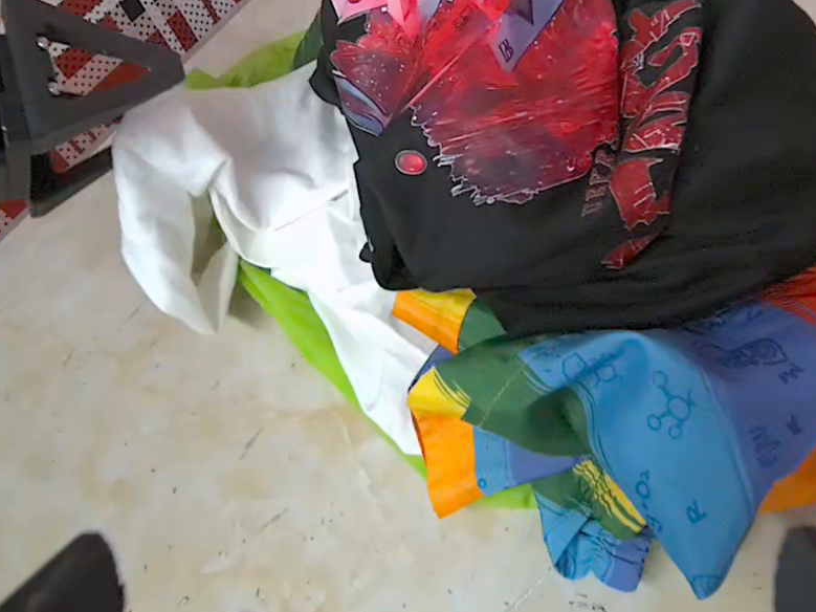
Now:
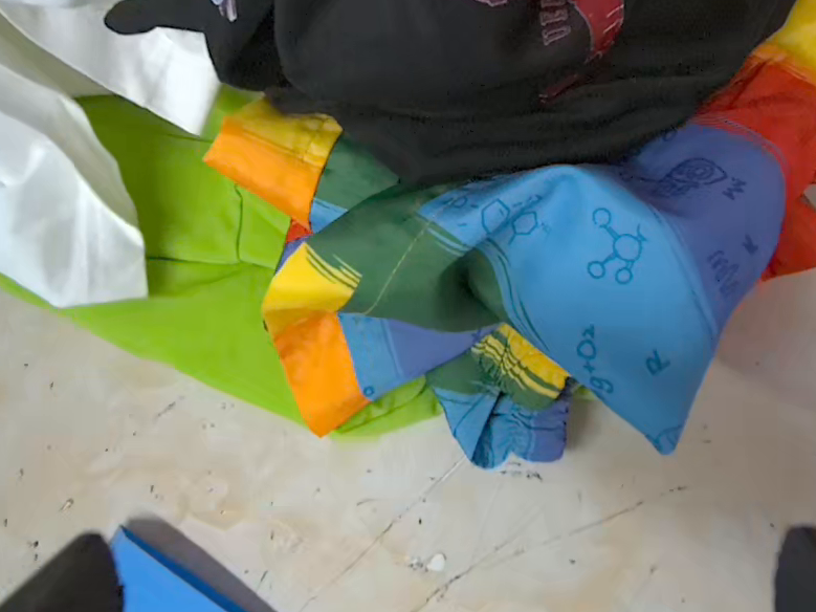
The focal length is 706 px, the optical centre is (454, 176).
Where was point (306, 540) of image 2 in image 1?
out of view
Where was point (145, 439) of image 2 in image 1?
[252, 546]
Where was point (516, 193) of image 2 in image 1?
[590, 349]
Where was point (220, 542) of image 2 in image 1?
out of view
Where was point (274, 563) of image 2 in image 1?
out of view
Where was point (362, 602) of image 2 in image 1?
out of view
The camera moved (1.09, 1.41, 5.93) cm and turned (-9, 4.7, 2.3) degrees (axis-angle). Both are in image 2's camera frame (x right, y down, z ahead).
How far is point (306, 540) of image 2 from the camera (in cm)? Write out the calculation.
Same point in image 1: out of view, so can't triangulate
Estimated depth ≈ 28.0 cm
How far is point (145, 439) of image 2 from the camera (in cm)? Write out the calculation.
Same point in image 1: (252, 546)
Lens distortion: small, but non-square pixels can throw off triangulation
Estimated depth ≈ 31.5 cm
